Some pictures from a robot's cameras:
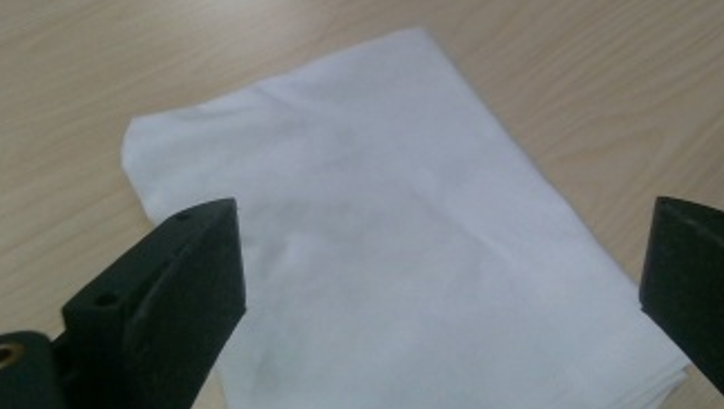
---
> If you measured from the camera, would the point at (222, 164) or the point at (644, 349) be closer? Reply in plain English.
The point at (644, 349).
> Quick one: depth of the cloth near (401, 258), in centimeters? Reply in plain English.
Close to 22.4 cm.
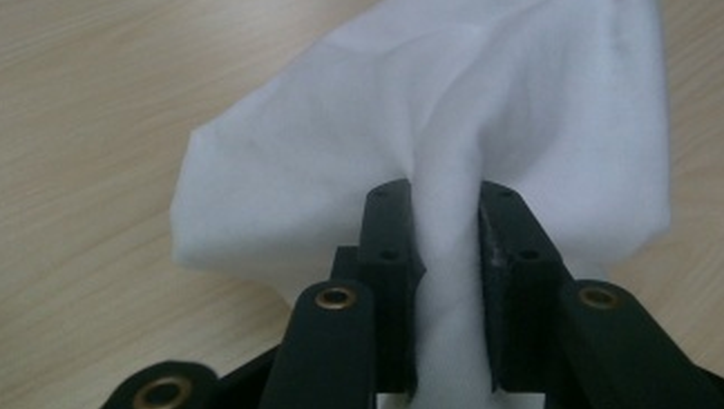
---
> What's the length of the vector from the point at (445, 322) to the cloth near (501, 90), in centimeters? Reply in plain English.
Somewhere around 5.8 cm.
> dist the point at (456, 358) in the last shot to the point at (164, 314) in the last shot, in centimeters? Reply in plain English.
Around 14.4 cm.
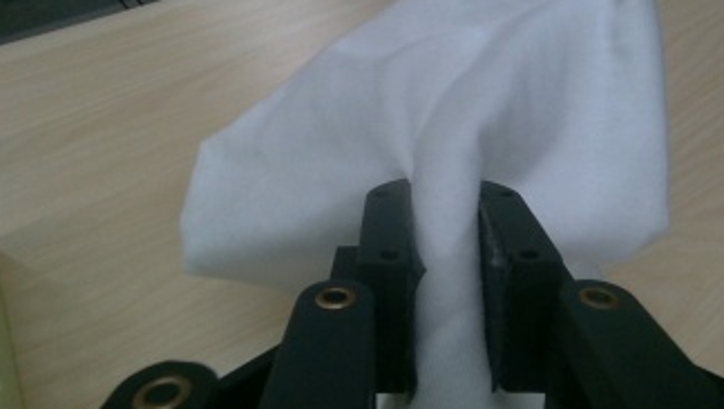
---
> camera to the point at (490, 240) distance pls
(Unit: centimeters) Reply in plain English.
Roughly 8.5 cm from the viewpoint.
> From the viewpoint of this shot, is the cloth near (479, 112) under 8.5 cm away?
No.
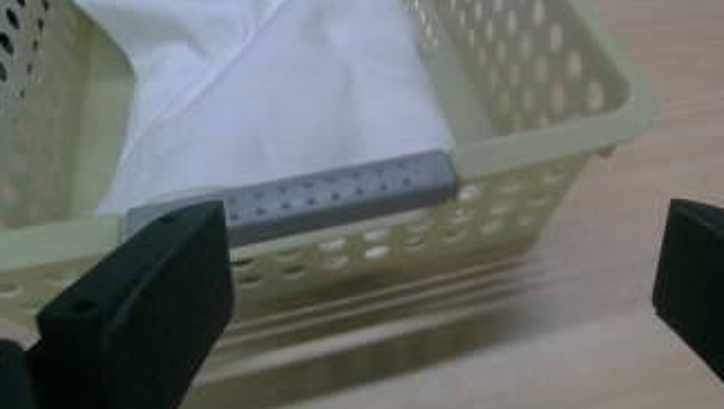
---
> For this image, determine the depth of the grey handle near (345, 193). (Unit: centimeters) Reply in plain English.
Somewhere near 11.7 cm.
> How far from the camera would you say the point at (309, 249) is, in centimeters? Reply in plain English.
About 16.0 cm from the camera.
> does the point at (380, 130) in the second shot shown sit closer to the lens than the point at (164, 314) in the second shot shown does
Yes.
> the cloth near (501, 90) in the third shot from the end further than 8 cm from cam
Yes.
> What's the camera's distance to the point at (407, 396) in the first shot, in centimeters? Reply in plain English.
The point at (407, 396) in the first shot sits about 18.6 cm away.
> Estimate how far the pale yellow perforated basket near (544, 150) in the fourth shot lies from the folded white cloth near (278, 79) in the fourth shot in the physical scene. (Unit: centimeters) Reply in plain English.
The distance is about 11.3 cm.
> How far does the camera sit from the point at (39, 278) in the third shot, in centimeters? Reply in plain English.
The camera is 24.5 cm from the point at (39, 278) in the third shot.
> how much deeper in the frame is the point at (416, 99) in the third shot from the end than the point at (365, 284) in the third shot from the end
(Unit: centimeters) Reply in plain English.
Approximately 4.7 cm.
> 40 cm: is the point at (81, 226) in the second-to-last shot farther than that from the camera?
No.
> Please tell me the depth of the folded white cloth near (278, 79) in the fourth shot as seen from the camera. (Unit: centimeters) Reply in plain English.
Depth: 19.5 cm.
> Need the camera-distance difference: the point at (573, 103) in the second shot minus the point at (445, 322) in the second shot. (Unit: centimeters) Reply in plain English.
Roughly 3.8 cm farther from the camera.
